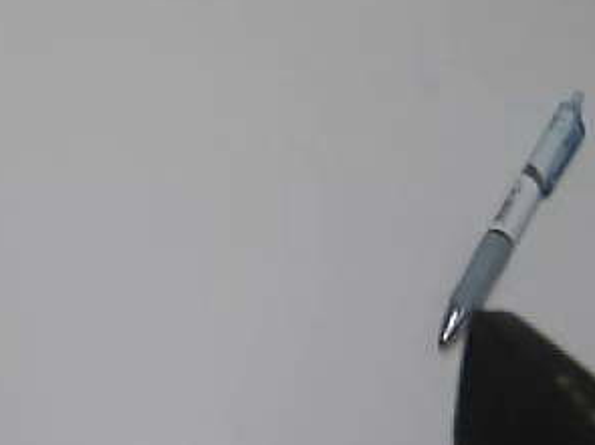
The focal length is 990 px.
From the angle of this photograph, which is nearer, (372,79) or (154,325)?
(154,325)

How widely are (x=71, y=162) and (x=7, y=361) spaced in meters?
0.098

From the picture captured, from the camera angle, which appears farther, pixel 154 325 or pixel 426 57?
pixel 426 57

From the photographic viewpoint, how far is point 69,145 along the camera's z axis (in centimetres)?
44.0

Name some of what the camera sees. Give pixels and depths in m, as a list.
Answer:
- blue pen (513, 218): 0.426 m

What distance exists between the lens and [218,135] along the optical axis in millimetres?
449

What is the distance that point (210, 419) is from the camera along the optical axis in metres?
0.375

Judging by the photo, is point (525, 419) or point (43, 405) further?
point (43, 405)

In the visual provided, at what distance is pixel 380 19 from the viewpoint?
1.637ft

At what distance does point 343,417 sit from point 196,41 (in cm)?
20.1

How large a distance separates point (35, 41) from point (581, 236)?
0.266 m

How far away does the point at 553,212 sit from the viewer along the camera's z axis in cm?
43.9

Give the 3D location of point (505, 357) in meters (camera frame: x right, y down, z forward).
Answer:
(0.021, 0.014, 0.108)

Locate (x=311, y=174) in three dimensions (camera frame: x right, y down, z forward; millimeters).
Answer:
(6, -21, 441)

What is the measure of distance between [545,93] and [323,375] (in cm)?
18.2

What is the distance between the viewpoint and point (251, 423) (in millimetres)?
375

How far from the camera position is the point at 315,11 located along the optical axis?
1.636 feet

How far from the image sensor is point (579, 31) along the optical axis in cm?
50.2
